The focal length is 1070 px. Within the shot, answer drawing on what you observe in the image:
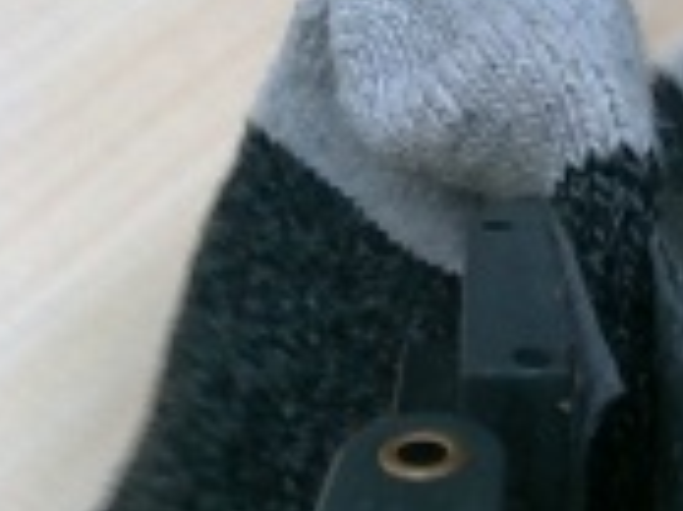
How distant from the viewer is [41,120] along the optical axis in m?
0.271

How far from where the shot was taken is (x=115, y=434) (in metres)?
0.216

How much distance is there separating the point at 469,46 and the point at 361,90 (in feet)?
0.048

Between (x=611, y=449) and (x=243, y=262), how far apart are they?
0.066 meters

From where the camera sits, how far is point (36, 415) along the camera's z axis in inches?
8.72

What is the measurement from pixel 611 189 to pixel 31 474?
142mm

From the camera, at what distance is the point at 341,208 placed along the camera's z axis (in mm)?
139

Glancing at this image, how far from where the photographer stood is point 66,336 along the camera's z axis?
232 mm

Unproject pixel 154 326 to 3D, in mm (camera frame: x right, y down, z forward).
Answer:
(-37, 14, 231)

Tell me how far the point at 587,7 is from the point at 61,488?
0.136 meters

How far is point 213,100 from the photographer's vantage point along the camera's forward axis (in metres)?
0.269

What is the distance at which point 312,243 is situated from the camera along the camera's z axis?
14.0 centimetres

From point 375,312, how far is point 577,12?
0.046 m

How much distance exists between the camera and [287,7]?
0.941ft

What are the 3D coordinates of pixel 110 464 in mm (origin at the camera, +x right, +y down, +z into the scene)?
(-42, 39, 213)

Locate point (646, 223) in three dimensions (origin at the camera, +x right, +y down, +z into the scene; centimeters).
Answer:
(3.2, -0.3, 10.8)

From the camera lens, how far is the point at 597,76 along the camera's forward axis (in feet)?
0.399
